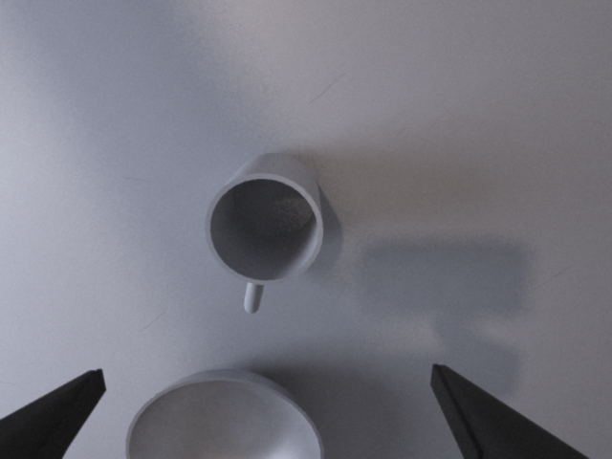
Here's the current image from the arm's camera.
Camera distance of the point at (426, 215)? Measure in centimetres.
30.0
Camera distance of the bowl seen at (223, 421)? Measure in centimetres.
36.0
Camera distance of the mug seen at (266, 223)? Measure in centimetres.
29.9
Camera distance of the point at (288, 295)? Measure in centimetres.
32.3
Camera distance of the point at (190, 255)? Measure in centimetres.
31.2
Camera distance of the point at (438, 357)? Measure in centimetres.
34.2
